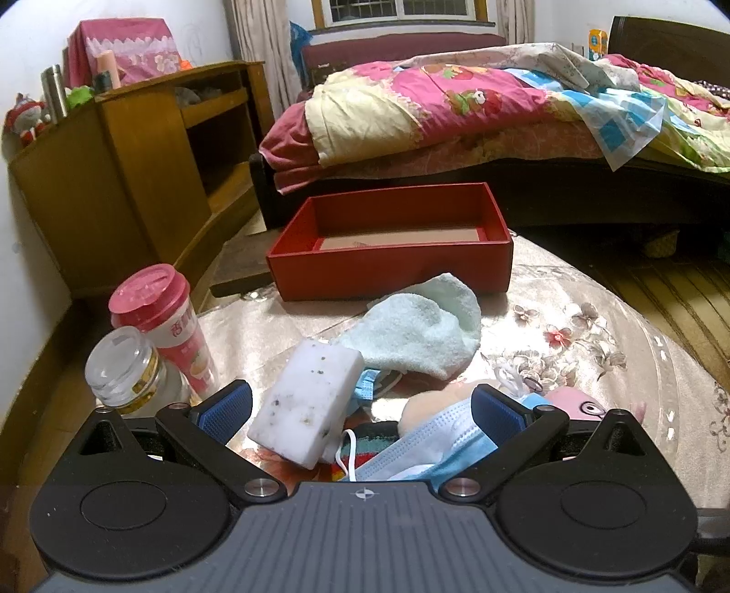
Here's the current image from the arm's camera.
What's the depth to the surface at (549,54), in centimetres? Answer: 48.9
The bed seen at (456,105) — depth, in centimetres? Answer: 49.1
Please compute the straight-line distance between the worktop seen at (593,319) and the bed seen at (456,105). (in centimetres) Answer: 40.8
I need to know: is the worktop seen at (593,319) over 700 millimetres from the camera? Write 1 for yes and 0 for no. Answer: 0
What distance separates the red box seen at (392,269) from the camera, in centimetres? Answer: 37.2
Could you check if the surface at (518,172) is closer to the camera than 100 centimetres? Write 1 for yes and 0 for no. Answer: 1
